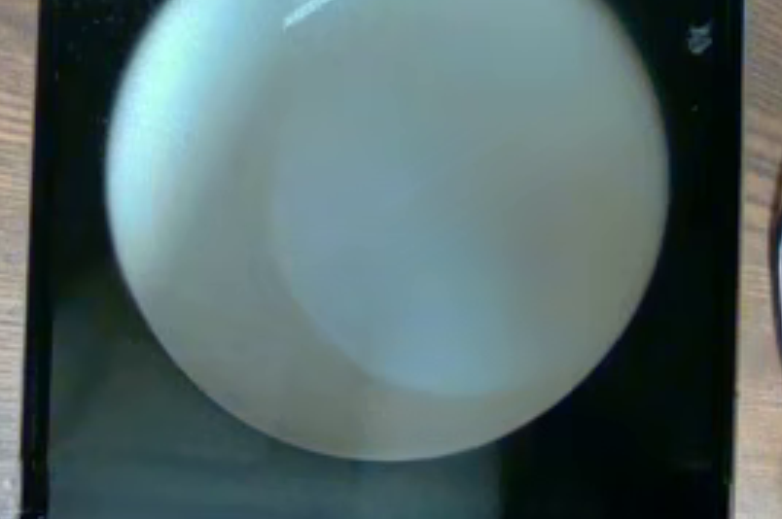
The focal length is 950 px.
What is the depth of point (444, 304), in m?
0.09
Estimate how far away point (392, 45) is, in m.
0.08
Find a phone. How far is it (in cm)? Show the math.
Pixel: (389, 205)
Edge pixels: (30, 252), (736, 271)
Span in the image = √((736 − 30)² + (271 − 252)²) = 706 px
Actual span ≈ 6.7 cm
Distance = focal length × actual span / span in the image = 950 × 6.7 / 706 = 9.0 cm
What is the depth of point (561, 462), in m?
0.09
